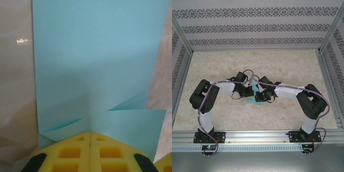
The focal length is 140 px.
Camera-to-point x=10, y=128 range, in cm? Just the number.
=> 6.2
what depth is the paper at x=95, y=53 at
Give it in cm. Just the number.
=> 7.5
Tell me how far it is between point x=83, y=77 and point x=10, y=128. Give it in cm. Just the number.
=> 4.1
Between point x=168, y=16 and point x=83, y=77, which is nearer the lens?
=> point x=83, y=77
